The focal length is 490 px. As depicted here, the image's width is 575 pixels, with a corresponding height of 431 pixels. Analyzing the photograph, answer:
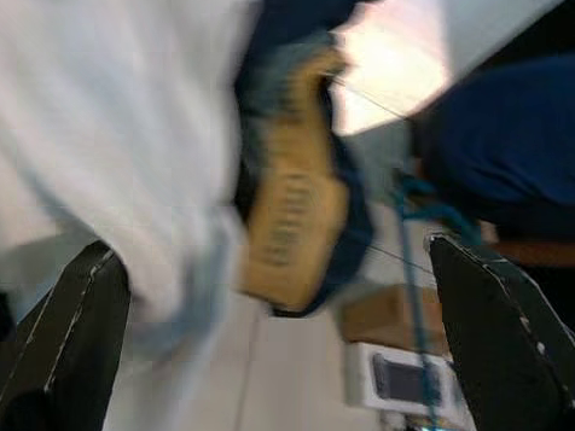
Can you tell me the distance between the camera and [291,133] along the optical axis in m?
0.22

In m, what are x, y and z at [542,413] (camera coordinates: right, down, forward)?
(0.036, 0.028, 0.073)

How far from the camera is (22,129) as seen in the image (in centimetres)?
9.7

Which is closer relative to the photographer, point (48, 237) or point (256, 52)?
point (48, 237)

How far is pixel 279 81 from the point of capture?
22.9cm

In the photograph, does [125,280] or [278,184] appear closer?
[125,280]

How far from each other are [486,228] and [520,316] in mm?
1071

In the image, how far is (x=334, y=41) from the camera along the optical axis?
0.26 metres

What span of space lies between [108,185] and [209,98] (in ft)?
0.27

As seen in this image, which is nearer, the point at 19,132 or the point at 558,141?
the point at 19,132

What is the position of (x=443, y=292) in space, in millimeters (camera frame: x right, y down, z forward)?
(34, 16, 109)

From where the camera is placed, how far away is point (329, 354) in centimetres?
98.3

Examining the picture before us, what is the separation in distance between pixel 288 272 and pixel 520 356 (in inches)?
5.08

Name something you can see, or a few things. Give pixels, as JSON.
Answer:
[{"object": "white garment", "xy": [21, 79]}, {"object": "tan band", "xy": [291, 205]}]

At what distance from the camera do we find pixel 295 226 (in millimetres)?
204

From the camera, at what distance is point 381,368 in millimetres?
942

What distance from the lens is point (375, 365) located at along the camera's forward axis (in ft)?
3.10

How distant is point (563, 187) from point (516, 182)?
7.7 centimetres
